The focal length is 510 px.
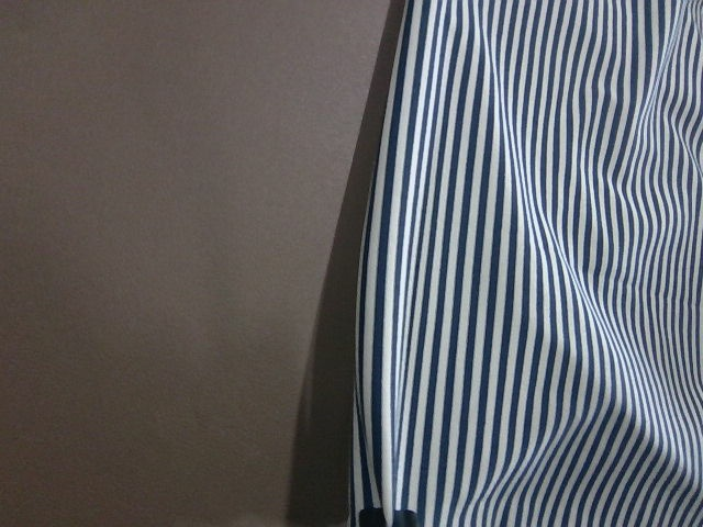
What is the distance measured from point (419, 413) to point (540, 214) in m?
0.097

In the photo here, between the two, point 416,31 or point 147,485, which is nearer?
point 147,485

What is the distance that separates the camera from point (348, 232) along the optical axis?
0.184 metres

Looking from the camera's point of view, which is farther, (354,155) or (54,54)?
(354,155)

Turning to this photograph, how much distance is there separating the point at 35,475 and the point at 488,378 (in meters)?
0.149

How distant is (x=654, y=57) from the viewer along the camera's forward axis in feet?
0.823

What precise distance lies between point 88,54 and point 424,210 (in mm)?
122

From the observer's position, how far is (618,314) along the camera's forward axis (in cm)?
22.9

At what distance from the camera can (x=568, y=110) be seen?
0.752ft

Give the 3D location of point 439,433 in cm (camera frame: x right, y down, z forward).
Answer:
(3.2, 6.0, 18.5)

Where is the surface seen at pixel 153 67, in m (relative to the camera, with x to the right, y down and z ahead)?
(-0.063, -0.063, 0.162)

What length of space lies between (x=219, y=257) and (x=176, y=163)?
0.107ft

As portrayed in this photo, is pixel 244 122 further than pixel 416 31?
No

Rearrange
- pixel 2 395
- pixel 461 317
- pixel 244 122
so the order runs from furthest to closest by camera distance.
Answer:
pixel 461 317 > pixel 244 122 > pixel 2 395

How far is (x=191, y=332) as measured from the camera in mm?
159

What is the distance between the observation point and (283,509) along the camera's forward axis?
0.165 m

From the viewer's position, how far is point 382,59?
198mm

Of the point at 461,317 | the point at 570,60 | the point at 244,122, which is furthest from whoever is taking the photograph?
the point at 570,60

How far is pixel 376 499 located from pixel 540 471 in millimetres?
87

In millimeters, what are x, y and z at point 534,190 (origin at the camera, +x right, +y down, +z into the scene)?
(77, -32, 215)

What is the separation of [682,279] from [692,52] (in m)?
0.121

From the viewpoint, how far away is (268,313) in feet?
0.555

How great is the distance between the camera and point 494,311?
197mm
